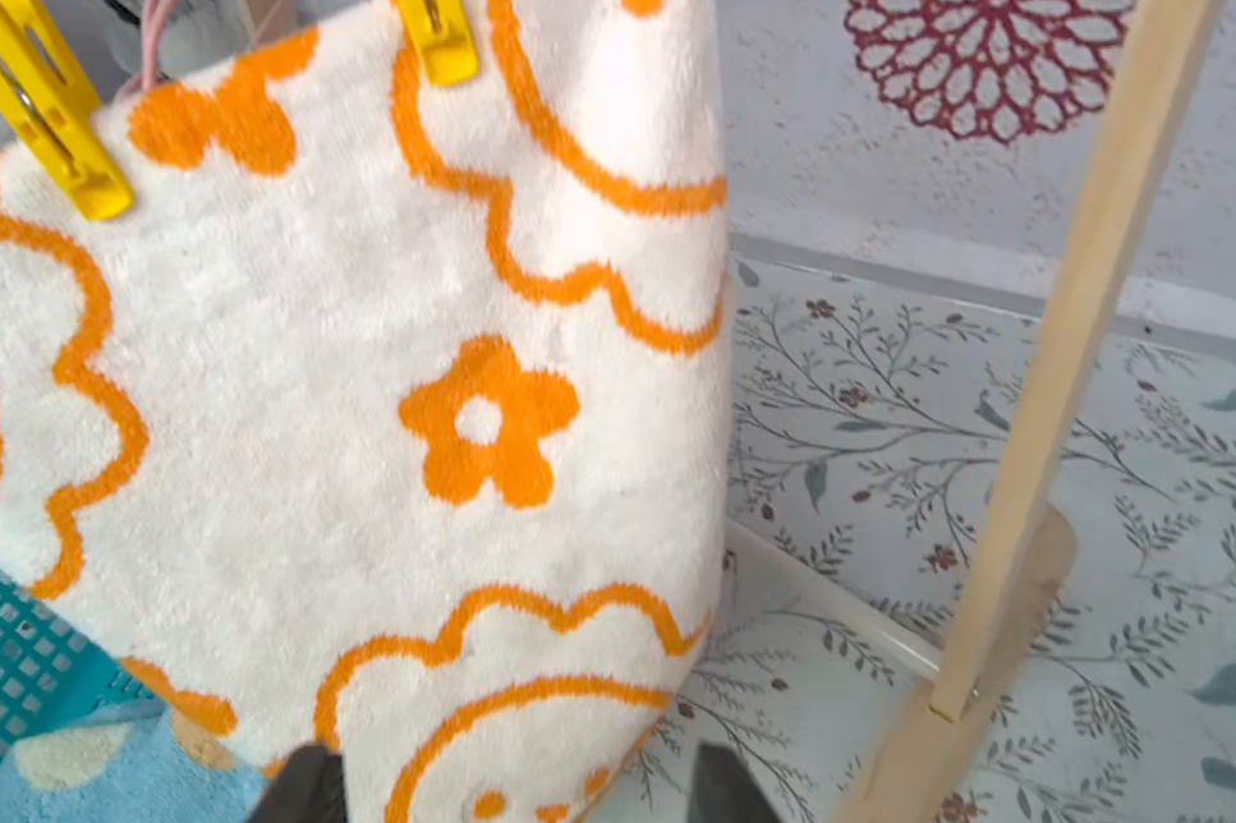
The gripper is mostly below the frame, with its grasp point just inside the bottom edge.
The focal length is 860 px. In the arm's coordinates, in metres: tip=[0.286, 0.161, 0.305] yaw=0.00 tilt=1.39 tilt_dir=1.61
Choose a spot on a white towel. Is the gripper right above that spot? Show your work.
White towel: at (321, 418)
Where the gripper would land: below the picture
Offset right in the picture ~ -0.064 m
Offset up in the picture ~ 0.122 m
Picture right, in the arm's axes = (cos(yaw), sin(yaw)) = (cos(0.00), sin(0.00)) = (1.000, 0.000)
Picture up, in the arm's axes = (-sin(yaw), cos(yaw)) = (0.000, 1.000)
Move = offset right * picture right + offset up * picture up = -0.064 * (1.000, 0.000) + 0.122 * (0.000, 1.000) = (-0.064, 0.122) m
Goal = tip + move = (0.286, 0.161) + (-0.064, 0.122) = (0.222, 0.283) m
Distance to move = sqrt((-0.064)**2 + 0.122**2) = 0.138 m
Lined up (within 0.02 m)? 0.138 >= 0.02, so no
